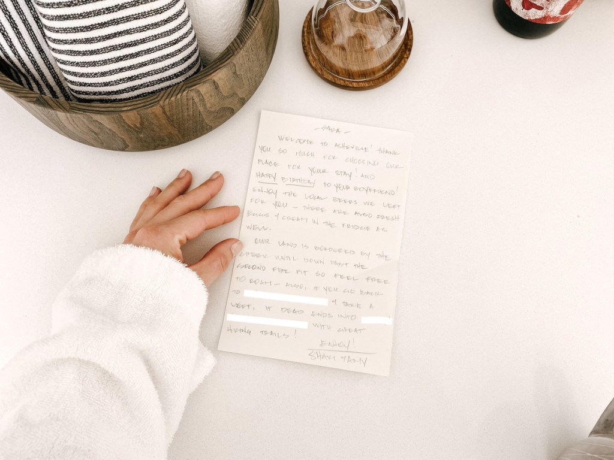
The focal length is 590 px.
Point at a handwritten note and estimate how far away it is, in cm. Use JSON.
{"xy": [319, 245], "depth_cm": 50.9}
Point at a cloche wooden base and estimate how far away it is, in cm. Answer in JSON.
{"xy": [357, 76], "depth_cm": 53.6}
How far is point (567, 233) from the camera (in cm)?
51.4
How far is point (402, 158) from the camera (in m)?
0.529
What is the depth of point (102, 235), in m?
0.516
